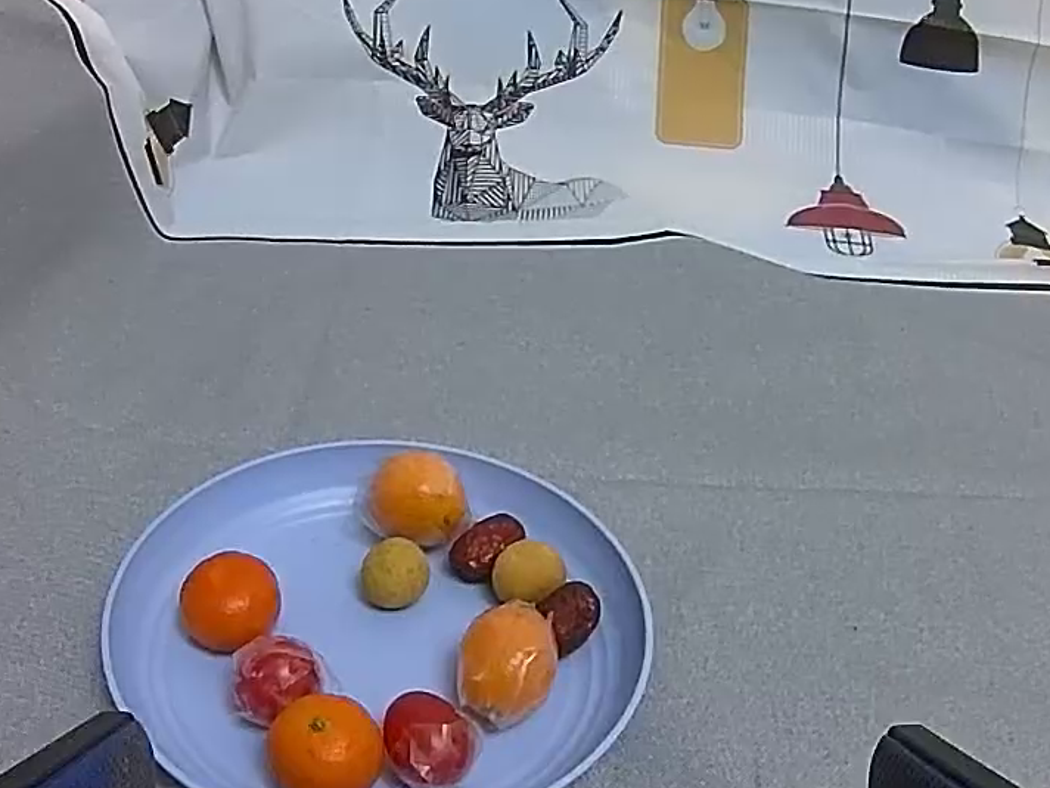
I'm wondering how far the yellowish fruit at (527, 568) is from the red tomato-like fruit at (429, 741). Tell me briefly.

From the red tomato-like fruit at (429, 741) to the yellowish fruit at (527, 568) it is 9.8 cm.

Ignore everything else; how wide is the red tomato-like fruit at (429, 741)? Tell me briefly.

For the red tomato-like fruit at (429, 741), the width is 3.3 cm.

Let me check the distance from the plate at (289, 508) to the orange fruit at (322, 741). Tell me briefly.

The Euclidean distance from the plate at (289, 508) to the orange fruit at (322, 741) measures 13.9 cm.

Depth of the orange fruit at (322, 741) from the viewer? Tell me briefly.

The z-distance from the camera to the orange fruit at (322, 741) is 33.5 cm.

